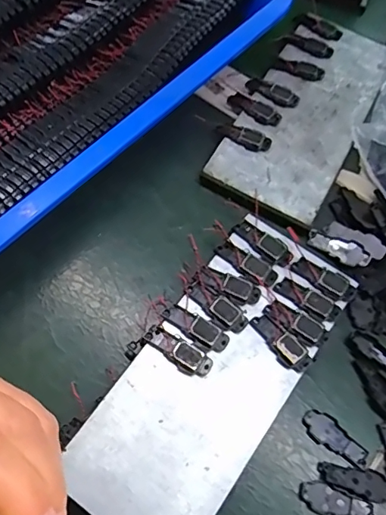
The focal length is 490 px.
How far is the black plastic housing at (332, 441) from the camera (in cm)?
27.5
